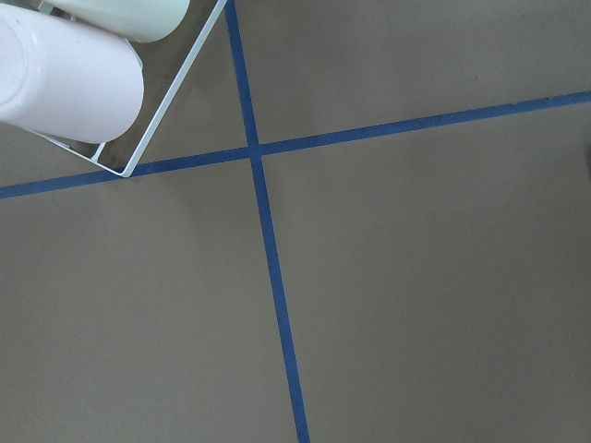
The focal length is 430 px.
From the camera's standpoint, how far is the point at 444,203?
1.237ft

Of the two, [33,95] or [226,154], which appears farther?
[226,154]

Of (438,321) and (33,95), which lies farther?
(438,321)

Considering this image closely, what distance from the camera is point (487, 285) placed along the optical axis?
376 millimetres

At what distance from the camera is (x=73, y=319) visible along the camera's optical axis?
36.4 cm

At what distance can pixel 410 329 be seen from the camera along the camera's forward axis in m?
0.373

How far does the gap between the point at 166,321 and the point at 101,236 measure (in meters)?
0.092

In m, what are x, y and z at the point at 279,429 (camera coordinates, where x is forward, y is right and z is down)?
(0.367, -0.014, 0.176)

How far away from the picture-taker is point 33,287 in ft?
1.192

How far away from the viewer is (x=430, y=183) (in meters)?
0.377

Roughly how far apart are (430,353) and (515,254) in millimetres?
115

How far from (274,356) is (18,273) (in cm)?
22.8

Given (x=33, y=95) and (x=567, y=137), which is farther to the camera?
(x=567, y=137)

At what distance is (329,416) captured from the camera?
368 mm

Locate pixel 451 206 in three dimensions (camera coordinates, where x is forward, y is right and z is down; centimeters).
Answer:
(37.7, 13.6, -1.6)

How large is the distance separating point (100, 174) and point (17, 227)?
0.273ft

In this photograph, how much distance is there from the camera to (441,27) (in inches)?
15.03

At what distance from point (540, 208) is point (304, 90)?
0.233m

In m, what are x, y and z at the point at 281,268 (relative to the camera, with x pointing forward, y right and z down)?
(0.371, -0.013, 0.038)

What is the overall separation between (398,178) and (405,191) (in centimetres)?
1.3

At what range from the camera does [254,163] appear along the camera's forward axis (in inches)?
14.68
